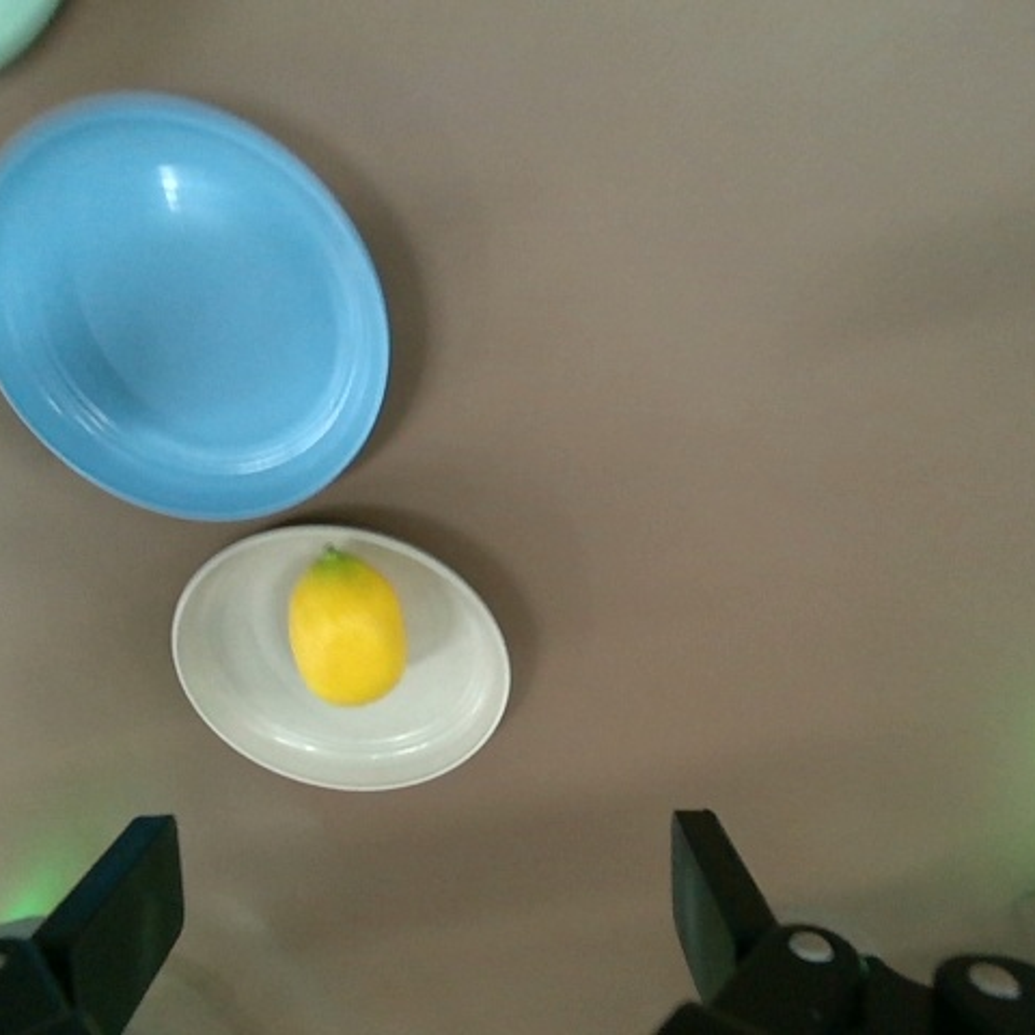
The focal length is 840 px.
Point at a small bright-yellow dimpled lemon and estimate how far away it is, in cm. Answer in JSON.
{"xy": [346, 630], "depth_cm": 41.7}
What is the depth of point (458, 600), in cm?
45.2
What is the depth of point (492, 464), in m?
0.429
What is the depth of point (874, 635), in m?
0.467
